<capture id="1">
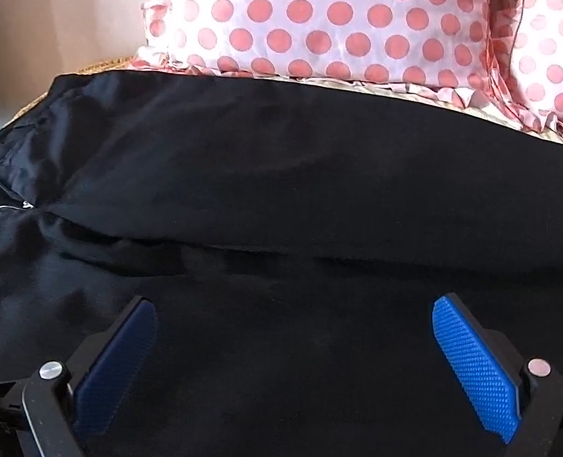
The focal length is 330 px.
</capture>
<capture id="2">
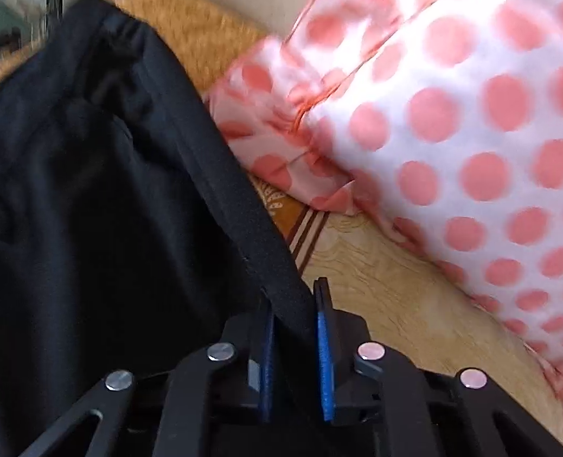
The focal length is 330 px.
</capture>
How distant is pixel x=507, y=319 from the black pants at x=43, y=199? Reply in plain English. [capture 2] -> Pixel x=507, y=319 lies at a distance from the black pants at x=43, y=199 of about 12.3 inches.
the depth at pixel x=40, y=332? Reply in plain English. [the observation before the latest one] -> From the lens, pixel x=40, y=332 is about 4.9 inches away.
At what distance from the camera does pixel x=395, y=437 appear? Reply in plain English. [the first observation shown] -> Pixel x=395, y=437 is at a depth of 4.2 inches.
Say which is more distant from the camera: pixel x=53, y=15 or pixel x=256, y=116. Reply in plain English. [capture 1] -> Comparing pixel x=53, y=15 with pixel x=256, y=116, the object at greater depth is pixel x=53, y=15.
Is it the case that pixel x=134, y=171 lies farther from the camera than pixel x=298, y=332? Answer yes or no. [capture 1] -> Yes
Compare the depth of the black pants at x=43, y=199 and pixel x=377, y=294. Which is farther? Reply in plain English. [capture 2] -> Measured from the camera, the farther of the black pants at x=43, y=199 and pixel x=377, y=294 is pixel x=377, y=294.
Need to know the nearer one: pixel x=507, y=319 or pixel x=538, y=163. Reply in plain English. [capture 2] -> When pixel x=507, y=319 and pixel x=538, y=163 are compared by distance to the camera, the closer is pixel x=538, y=163.
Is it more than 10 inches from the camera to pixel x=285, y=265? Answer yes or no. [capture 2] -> No
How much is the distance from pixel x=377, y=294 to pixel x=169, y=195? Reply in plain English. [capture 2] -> The Euclidean distance from pixel x=377, y=294 to pixel x=169, y=195 measures 5.6 inches.
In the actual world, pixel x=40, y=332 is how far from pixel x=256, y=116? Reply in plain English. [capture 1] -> Pixel x=256, y=116 lies at a distance from pixel x=40, y=332 of about 9.0 inches.
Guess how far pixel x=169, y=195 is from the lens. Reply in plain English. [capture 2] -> Seen from the camera, pixel x=169, y=195 lies at a depth of 5.7 inches.
